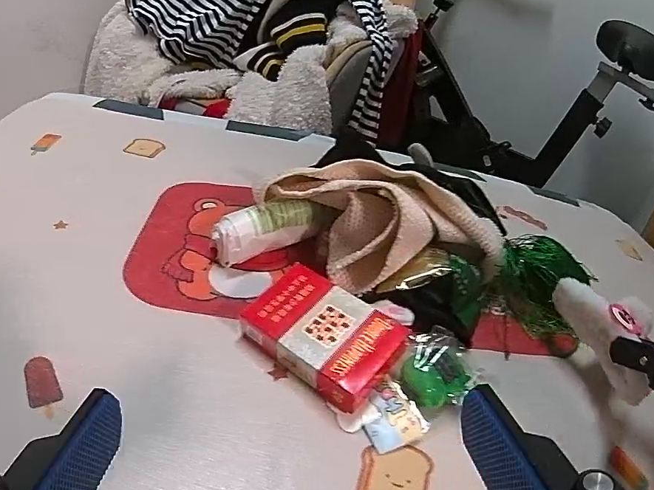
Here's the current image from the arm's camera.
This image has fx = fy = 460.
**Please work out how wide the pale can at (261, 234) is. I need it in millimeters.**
37 millimeters

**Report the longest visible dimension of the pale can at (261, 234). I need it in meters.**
0.088 meters

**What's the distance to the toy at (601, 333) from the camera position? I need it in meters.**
0.263 meters

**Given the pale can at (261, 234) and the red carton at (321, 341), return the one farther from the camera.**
the pale can

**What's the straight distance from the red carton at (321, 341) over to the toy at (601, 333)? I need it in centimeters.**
20.3 centimeters

